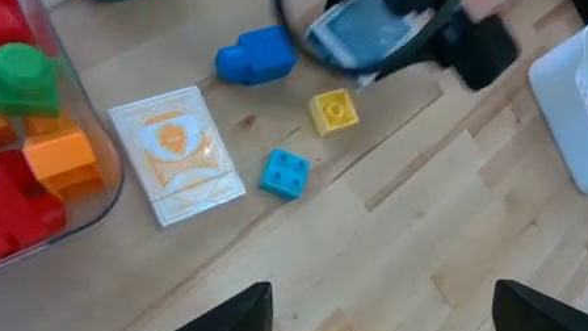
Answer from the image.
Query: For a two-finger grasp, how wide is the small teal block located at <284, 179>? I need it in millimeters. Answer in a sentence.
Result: In reality, the small teal block located at <284, 179> is 34 mm wide.
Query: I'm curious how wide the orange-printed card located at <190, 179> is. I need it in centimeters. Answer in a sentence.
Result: A gripper closing on the orange-printed card located at <190, 179> needs an opening of about 6.5 cm.
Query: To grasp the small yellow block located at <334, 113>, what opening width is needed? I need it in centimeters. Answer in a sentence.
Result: The small yellow block located at <334, 113> is approximately 3.7 cm in width.
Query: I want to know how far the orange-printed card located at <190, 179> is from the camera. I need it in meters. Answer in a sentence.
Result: In camera coordinates, the orange-printed card located at <190, 179> has a depth of 0.313 m.
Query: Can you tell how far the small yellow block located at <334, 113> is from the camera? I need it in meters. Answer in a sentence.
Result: The small yellow block located at <334, 113> lies at roughly 0.375 m from the camera.
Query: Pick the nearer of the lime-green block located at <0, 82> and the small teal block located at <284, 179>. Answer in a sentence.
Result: Of the lime-green block located at <0, 82> and the small teal block located at <284, 179>, nearest the camera position is the lime-green block.
